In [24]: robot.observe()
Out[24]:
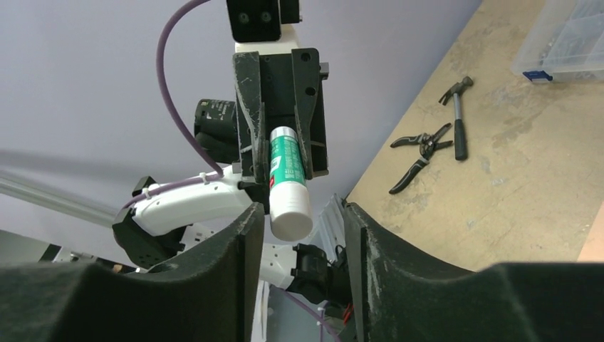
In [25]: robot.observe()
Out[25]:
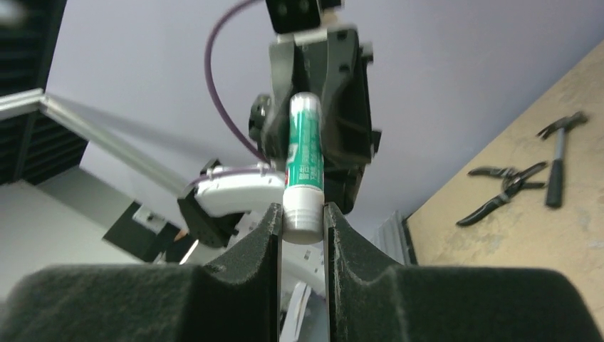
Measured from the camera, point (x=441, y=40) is 0.607 m away.
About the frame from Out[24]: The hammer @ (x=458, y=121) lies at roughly 0.534 m from the camera.
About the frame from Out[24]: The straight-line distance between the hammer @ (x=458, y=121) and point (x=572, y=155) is 0.195 m.
